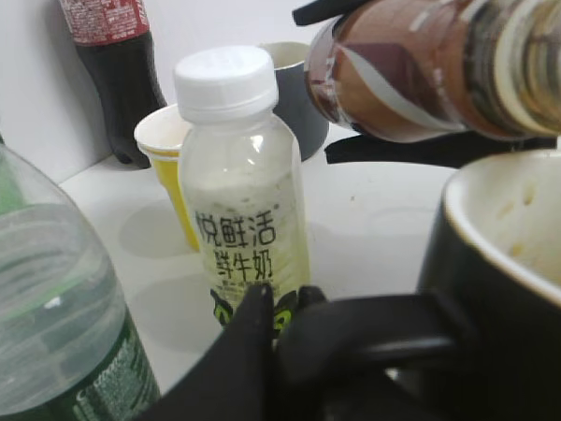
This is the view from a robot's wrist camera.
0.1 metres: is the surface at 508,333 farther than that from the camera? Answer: nope
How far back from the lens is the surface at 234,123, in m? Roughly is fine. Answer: about 0.18 metres
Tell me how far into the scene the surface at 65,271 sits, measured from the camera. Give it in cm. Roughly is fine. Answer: about 14 centimetres
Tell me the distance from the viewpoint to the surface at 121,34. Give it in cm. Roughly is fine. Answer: about 36 centimetres
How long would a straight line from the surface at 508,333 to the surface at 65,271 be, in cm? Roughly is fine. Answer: about 12 centimetres
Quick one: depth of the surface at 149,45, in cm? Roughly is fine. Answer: about 39 centimetres
